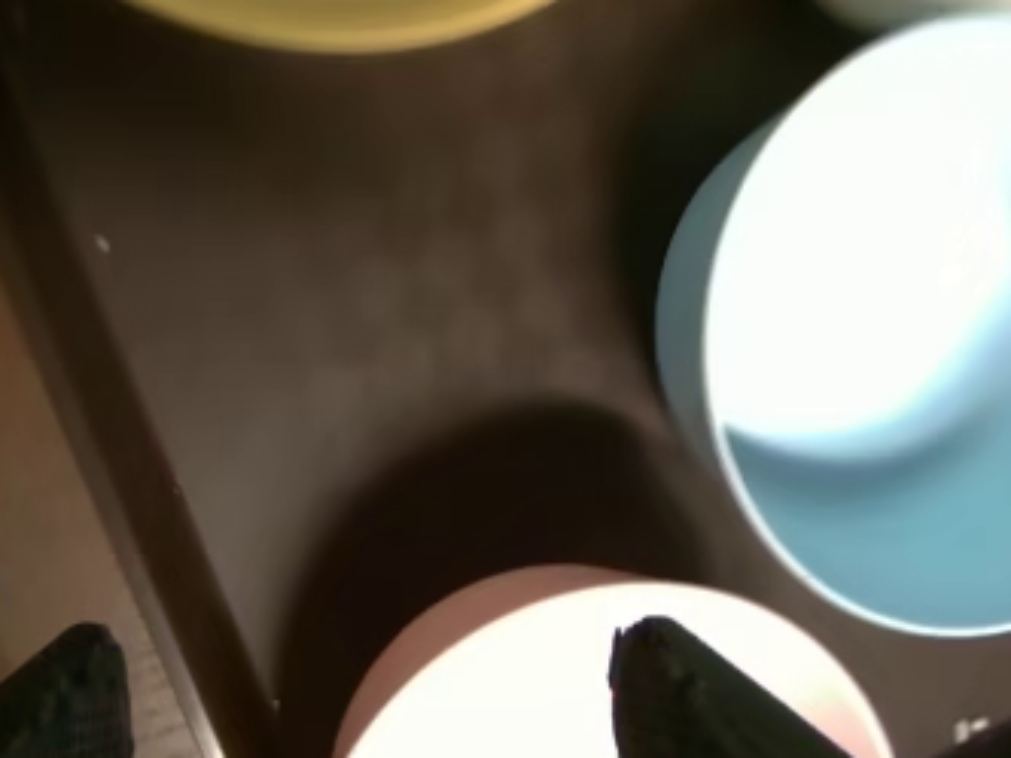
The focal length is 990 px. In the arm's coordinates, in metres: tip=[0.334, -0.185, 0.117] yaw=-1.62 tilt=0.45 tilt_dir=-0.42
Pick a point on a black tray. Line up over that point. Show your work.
Black tray: at (330, 245)
Going straight down, the gripper lands at: (258, 458)
Error right in the image: about 0.016 m
Error up in the image: about 0.047 m
Image right, in the arm's axes = (cos(yaw), sin(yaw)) = (cos(-1.62), sin(-1.62)) = (-0.049, -0.999)
Image up, in the arm's axes = (-sin(yaw), cos(yaw)) = (0.999, -0.049)
Move = error right * image right + error up * image up = 0.016 * (-0.049, -0.999) + 0.047 * (0.999, -0.049) = (0.046, -0.018) m
Target = tip + move = (0.334, -0.185) + (0.046, -0.018) = (0.380, -0.203) m
Distance to move = sqrt(0.046^2 + (-0.018)^2) = 0.049 m
Lined up before moving (within 0.02 m)? 0.049 >= 0.02, so no
